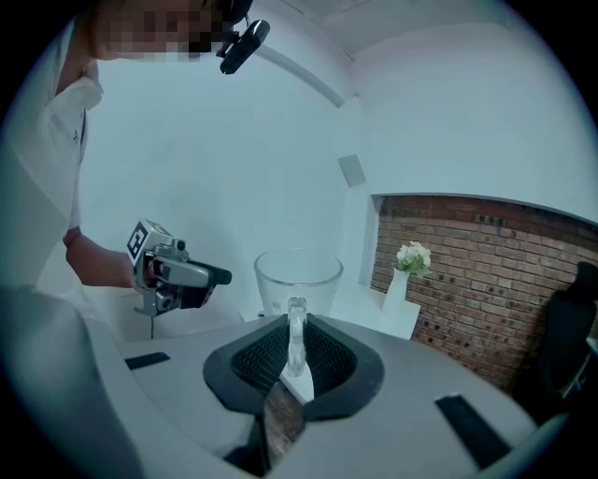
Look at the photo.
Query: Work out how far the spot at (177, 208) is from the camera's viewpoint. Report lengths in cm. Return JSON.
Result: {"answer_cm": 39.7}
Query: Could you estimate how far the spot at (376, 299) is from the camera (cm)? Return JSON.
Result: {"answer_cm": 75.1}
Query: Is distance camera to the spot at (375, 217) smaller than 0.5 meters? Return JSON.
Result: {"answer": false}
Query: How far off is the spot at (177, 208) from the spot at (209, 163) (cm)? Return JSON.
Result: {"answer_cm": 20.2}
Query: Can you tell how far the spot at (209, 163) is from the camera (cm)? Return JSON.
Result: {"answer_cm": 44.0}
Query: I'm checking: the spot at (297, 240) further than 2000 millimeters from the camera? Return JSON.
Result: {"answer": false}
